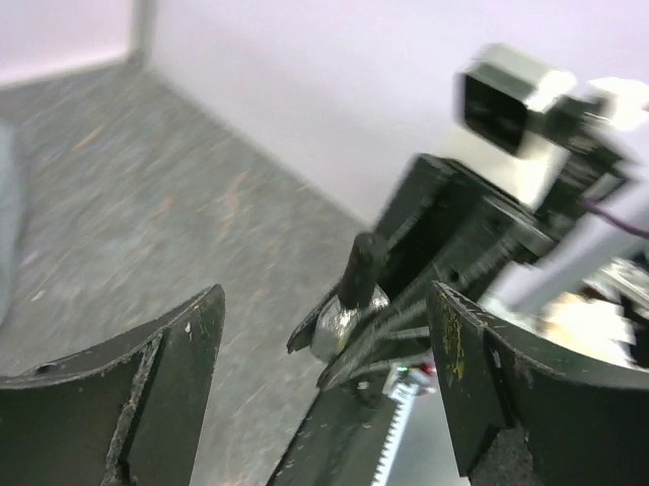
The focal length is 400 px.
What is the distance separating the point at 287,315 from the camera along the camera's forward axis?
61.1cm

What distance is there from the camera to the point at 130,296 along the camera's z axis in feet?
1.72

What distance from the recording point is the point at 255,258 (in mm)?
652

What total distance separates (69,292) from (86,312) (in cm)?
3.6

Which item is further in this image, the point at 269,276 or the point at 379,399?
the point at 269,276

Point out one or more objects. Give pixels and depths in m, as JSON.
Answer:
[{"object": "bottle", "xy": [340, 322], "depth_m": 0.185}]

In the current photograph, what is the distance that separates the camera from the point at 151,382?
88 millimetres

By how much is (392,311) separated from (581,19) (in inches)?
23.66

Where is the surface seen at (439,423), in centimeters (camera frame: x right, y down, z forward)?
(16.6, 27.4, 60.2)

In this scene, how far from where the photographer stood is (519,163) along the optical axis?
206 millimetres

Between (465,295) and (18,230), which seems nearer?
(465,295)

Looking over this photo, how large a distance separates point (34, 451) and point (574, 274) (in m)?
0.86

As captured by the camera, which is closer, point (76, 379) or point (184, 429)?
point (76, 379)

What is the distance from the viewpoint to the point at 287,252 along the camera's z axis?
69.4 cm

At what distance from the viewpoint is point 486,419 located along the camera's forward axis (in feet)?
0.31

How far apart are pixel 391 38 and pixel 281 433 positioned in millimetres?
635

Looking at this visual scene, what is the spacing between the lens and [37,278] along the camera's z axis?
486 millimetres

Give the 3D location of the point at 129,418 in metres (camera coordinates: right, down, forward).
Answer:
(-0.040, 0.035, 0.079)
